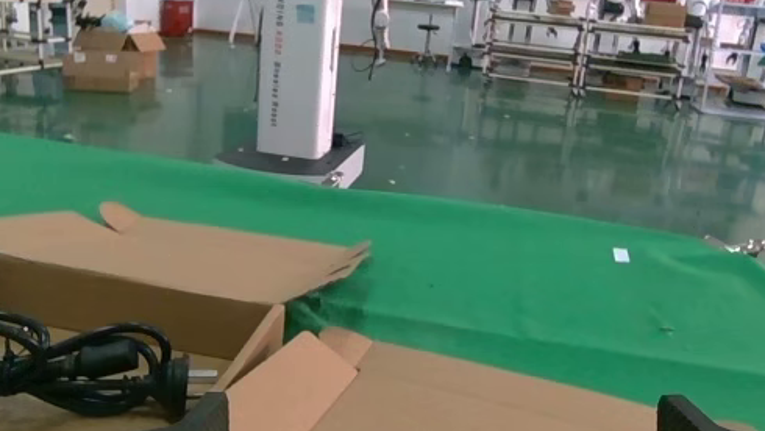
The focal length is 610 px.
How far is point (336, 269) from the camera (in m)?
0.542
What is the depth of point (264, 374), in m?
0.360
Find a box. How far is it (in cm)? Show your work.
Pixel: (106, 61)
Edge pixels: (65, 59), (157, 63)
Apparent span = √((157 - 65)² + (63 - 59)²) = 92 px
Physical span ≈ 70.8 cm
Depth = focal length × physical span / apparent span = 610 × 70.8 / 92 = 469.4 cm
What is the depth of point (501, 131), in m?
4.464
